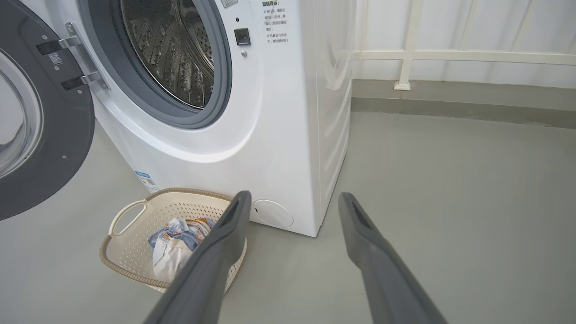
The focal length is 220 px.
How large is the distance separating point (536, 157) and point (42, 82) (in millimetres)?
1306

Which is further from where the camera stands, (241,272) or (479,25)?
(479,25)

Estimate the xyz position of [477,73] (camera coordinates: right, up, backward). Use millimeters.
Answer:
(854, 396, -984)

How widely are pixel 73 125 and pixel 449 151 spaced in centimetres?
106.8

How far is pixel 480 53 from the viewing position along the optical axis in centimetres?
84.3

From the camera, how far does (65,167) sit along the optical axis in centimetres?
47.8

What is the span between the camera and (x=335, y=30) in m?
0.409

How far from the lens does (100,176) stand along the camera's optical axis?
931 millimetres

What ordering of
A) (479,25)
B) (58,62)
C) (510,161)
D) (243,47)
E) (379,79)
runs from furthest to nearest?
(379,79), (479,25), (510,161), (58,62), (243,47)

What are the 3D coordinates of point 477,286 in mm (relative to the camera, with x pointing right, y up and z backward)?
(370, -247, -423)

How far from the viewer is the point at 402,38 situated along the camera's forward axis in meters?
0.952

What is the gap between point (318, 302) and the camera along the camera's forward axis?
0.444m

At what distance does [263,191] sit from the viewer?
19.63 inches

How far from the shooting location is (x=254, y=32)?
1.015 feet

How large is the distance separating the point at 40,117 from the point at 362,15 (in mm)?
1120

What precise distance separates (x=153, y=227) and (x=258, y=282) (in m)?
0.311

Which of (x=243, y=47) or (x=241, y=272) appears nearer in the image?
(x=243, y=47)
